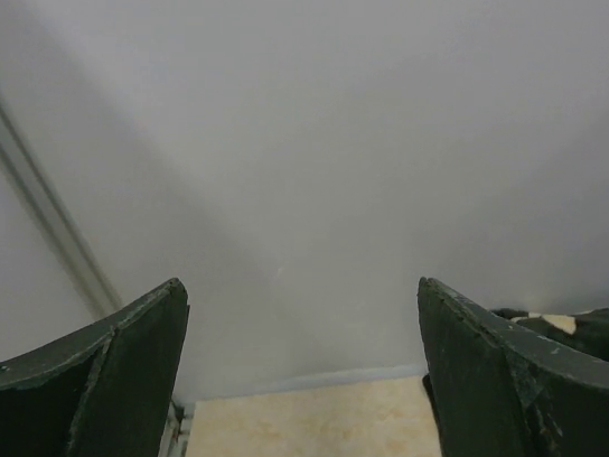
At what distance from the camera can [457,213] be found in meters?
0.58

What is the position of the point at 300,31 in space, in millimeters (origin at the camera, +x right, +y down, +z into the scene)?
(-4, -202, 451)

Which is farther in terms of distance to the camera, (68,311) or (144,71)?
(68,311)

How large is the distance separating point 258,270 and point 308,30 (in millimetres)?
326

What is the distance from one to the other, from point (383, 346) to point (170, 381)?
63.8 centimetres

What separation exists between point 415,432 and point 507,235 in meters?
0.32

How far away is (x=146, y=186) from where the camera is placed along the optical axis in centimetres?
54.7

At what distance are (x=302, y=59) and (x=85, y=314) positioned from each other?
1.458 feet

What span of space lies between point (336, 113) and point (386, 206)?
0.473ft

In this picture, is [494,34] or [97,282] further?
[97,282]

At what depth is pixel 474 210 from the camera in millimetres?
579

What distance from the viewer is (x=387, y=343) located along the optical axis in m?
0.72

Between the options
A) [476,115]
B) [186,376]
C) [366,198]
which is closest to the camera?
[476,115]

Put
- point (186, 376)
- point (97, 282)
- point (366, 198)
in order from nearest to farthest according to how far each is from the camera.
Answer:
point (366, 198), point (97, 282), point (186, 376)

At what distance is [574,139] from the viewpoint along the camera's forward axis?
52.4 centimetres

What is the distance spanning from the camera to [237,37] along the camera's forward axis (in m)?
0.45

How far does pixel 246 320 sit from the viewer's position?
0.68 meters

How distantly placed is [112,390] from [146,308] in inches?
1.02

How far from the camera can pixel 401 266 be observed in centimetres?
63.1

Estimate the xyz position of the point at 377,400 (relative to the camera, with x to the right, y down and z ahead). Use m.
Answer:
(0.119, 0.280, 0.710)

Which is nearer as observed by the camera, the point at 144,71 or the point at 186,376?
the point at 144,71

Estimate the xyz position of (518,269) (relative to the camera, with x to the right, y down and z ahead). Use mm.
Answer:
(313, 60, 639)

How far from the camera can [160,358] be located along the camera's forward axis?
12.0 centimetres
